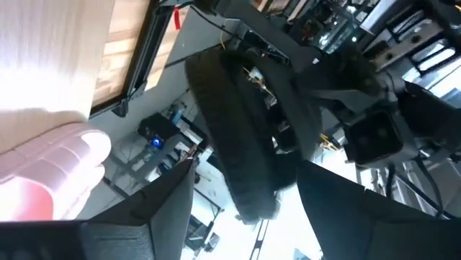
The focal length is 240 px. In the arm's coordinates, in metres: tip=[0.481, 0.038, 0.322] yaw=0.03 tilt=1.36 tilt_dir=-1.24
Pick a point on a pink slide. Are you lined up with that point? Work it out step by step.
Pink slide: at (52, 169)
Spot straight below the gripper: above the picture
Error right in the picture ≈ -0.130 m
Error up in the picture ≈ -0.128 m
Picture right, in the arm's axes = (cos(yaw), sin(yaw)) = (cos(0.03), sin(0.03)) = (1.000, 0.030)
Picture up, in the arm's axes = (-sin(yaw), cos(yaw)) = (-0.030, 1.000)
Move = error right · picture right + error up · picture up = -0.130 · (1.000, 0.030) + (-0.128) · (-0.030, 1.000) = (-0.126, -0.132) m
Goal = tip + move = (0.481, 0.038) + (-0.126, -0.132) = (0.355, -0.094) m
Distance to move = √((-0.126)² + (-0.132)²) = 0.182 m
Lined up (within 0.02 m)? 0.182 ≥ 0.02, so no
